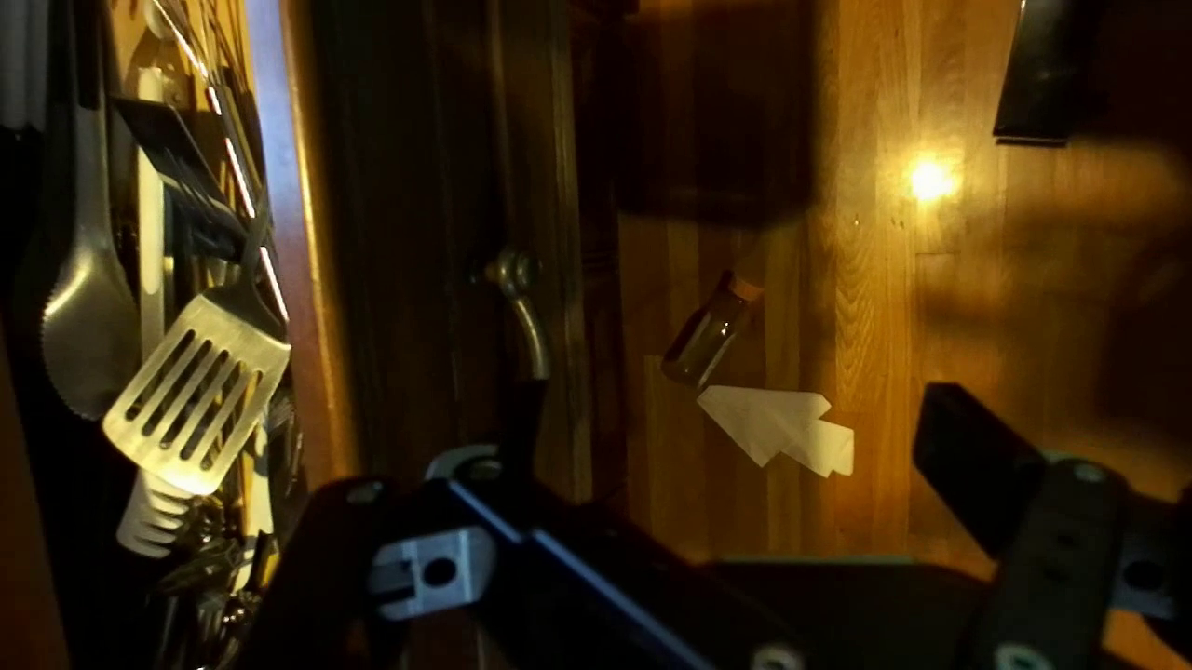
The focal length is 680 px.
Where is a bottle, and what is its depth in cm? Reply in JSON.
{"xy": [701, 342], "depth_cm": 106.4}
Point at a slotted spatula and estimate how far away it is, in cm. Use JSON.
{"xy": [217, 361], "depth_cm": 37.6}
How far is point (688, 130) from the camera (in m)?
1.04
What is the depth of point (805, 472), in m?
1.05
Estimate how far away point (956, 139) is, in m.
0.88
